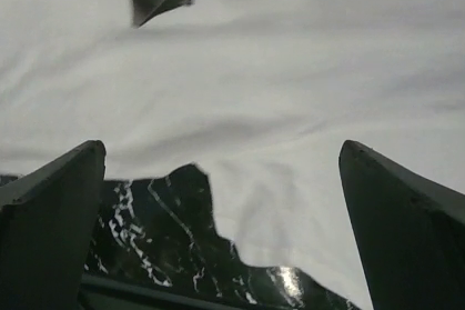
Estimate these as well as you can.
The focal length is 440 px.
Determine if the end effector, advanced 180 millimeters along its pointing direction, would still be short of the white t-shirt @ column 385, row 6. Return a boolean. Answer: False
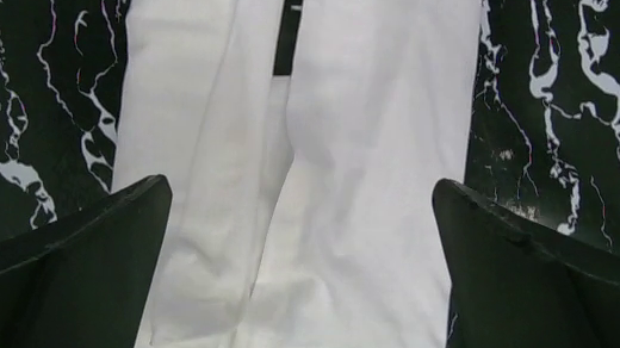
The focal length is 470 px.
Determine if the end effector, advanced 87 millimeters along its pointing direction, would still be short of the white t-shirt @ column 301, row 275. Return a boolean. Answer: False
